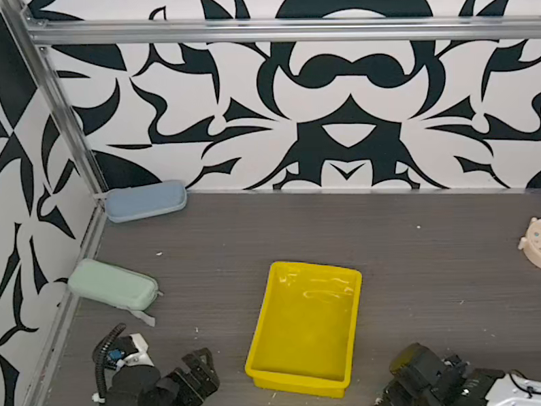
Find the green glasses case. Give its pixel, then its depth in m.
(97, 280), 1.041 m
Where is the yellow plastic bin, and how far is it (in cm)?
(304, 338), 97.3 cm
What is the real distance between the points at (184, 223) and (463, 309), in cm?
64.9
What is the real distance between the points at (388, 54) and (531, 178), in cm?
50.1
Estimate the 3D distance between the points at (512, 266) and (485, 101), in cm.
35.7
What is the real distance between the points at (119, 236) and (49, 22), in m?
0.462
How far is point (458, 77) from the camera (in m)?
1.059
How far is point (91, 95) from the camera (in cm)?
106.9
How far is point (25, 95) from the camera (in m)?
0.998
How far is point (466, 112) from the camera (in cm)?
112.0
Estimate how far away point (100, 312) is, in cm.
103.4
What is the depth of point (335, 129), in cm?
114.8
